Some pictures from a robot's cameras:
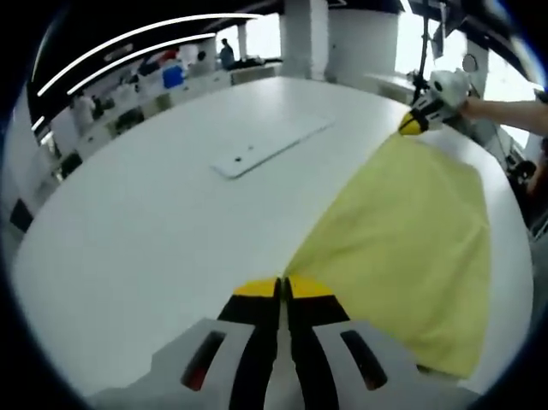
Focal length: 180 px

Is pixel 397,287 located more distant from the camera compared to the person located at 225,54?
no
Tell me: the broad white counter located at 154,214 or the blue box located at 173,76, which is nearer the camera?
the broad white counter
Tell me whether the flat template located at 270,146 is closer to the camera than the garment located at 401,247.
no
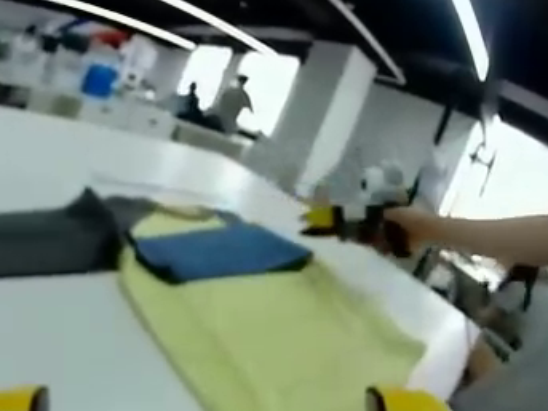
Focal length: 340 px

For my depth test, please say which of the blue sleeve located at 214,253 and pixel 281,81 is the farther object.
pixel 281,81
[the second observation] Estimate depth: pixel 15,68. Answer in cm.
approximately 163.6 cm
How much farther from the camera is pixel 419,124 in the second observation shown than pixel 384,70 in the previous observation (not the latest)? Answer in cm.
184.8 cm
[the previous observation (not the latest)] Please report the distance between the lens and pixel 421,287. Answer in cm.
approximately 10.4 cm
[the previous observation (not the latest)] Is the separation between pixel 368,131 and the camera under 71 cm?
yes
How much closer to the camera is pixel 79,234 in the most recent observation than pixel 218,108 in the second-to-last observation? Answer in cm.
13.9 cm
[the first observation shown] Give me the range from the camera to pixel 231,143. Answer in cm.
approximately 28.3 cm
